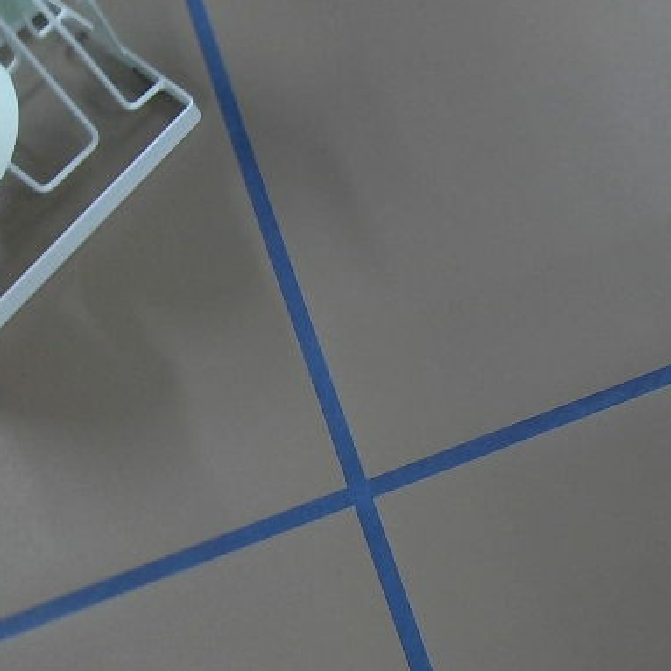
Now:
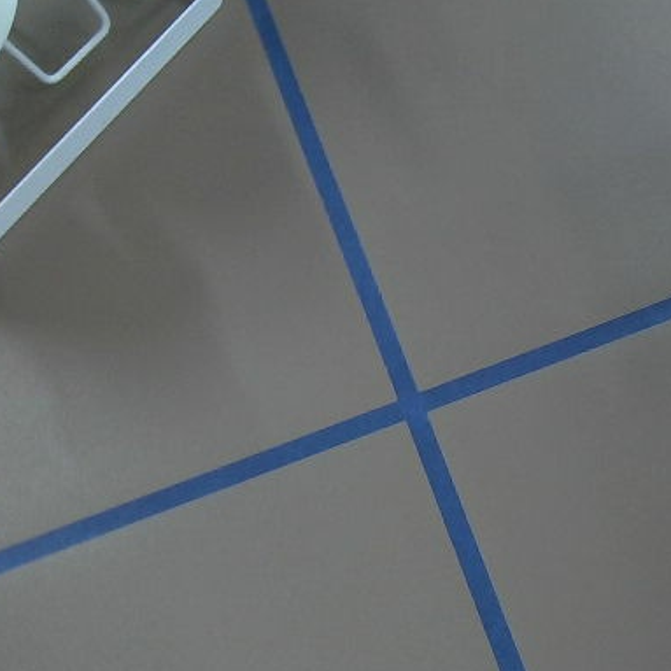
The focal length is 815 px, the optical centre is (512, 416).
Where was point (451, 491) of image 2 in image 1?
[393, 569]
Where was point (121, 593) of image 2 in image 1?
[95, 660]
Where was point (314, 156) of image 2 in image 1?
[278, 263]
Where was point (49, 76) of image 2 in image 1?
[42, 186]
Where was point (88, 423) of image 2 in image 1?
[69, 504]
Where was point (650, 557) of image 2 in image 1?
[570, 631]
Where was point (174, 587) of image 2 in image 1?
[143, 655]
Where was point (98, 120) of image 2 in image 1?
[85, 228]
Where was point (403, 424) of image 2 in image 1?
[352, 509]
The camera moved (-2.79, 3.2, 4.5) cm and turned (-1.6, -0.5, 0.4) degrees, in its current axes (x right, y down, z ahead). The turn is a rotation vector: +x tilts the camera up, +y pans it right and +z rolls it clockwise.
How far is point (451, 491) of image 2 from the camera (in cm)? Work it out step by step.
Same point in image 1: (393, 569)
Lens distortion: small
With the camera's turn undone = (393, 569) rotated by (1.6, 0.5, -0.4) degrees = (402, 546)
Disparity in y = 546 - 491 = 55 px
Pixels from centre = 546 - 416 = 130 px
Depth = (focal length * move down - pixels from centre * move ahead) / disparity = (815 * 3.2 - 130 * 4.5) / 55 = (2608 - 585) / 55 = 2023 / 55 = 36.8 cm
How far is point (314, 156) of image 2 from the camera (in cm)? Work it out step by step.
Same point in image 1: (278, 263)
Lens distortion: small
With the camera's turn undone = (278, 263) rotated by (1.6, 0.5, -0.4) degrees = (283, 241)
Disparity in y = 241 - 156 = 85 px
Pixels from centre = 241 - 416 = -175 px
Depth = (focal length * move down - pixels from centre * move ahead) / disparity = (815 * 3.2 - (-175) * 4.5) / 85 = (2608 - (-787.5)) / 85 = 3395.5 / 85 = 39.9 cm
